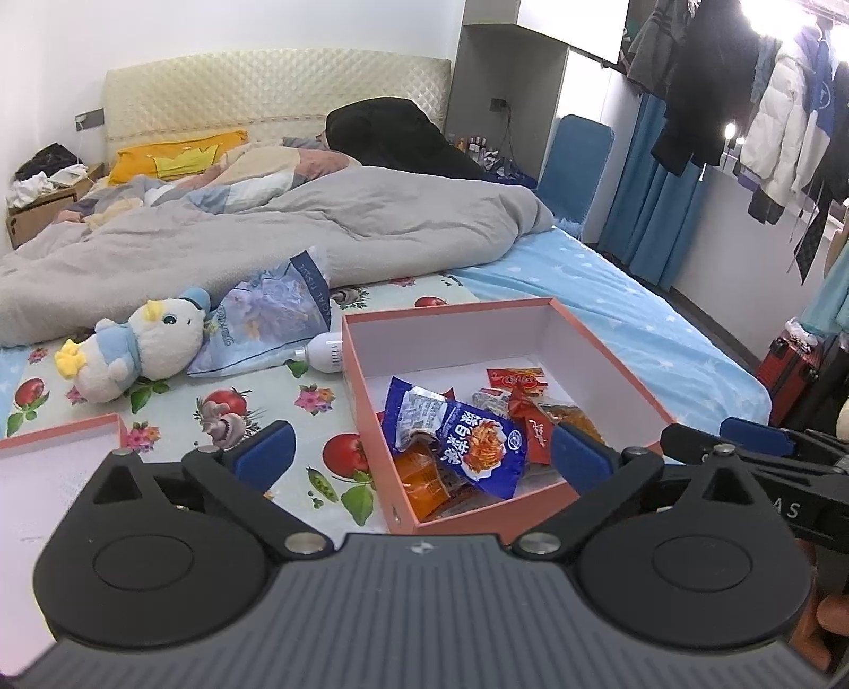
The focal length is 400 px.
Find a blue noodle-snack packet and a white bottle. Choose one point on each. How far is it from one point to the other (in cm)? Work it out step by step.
Blue noodle-snack packet: pixel (478, 443), depth ≈ 42.6 cm
White bottle: pixel (322, 355), depth ≈ 55.3 cm
Gap in the image plane ≈ 22.4 cm
Depth gap = 55.3 − 42.6 = 12.7 cm
Straight-line distance = √(gap in the image plane² + depth gap²) = √(22.4² + 12.7²) = 25.7 cm
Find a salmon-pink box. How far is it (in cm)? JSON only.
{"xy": [434, 347], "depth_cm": 59.1}
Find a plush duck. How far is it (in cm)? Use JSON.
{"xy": [160, 338], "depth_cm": 46.5}
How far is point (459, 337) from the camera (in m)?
0.596
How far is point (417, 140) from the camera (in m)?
1.204
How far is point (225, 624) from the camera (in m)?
0.038
